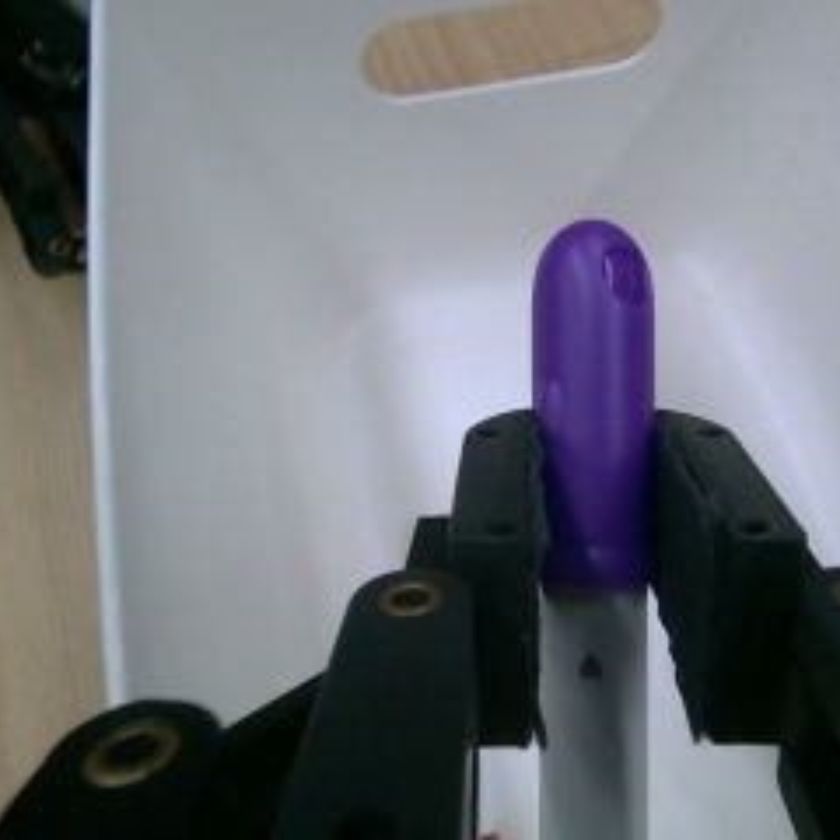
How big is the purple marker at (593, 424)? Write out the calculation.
Actual size: about 4.9 cm
Endpoints: (593, 222), (593, 589)
Size in pixels = 589 - 222 = 367 px
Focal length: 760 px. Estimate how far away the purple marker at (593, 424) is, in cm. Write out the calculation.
Depth = focal length * actual size / size in pixels = 760 * 4.9 / 367 = 10.1 cm
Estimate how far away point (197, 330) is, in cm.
15.5
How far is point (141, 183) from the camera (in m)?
0.139
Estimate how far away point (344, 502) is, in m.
0.243
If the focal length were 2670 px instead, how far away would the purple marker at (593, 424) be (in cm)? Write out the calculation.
Depth = focal length * actual size / size in pixels = 2670 * 4.9 / 367 = 35.6 cm
